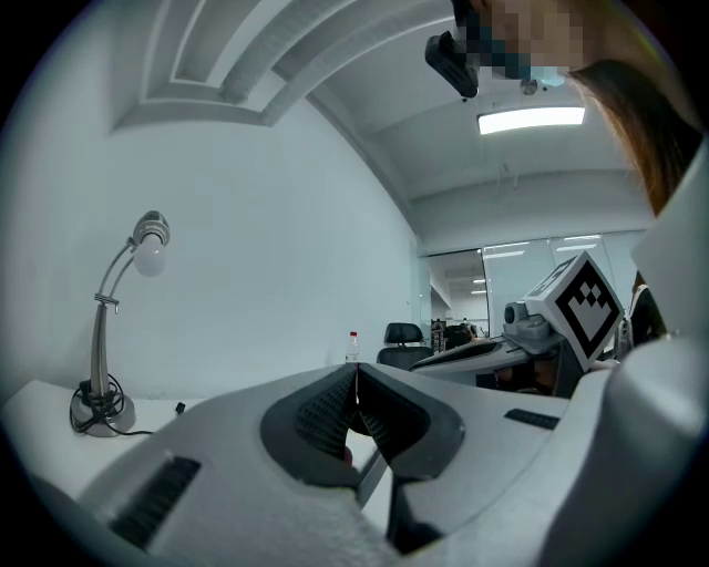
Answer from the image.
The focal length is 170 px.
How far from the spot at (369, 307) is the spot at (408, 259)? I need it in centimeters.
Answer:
111.2cm
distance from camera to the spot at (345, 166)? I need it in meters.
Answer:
1.066m
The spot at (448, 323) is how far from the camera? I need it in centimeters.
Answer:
444.1cm
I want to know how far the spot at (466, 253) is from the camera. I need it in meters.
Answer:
2.716m
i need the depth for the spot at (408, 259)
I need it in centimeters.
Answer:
200.4cm
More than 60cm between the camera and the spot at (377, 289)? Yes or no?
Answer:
yes
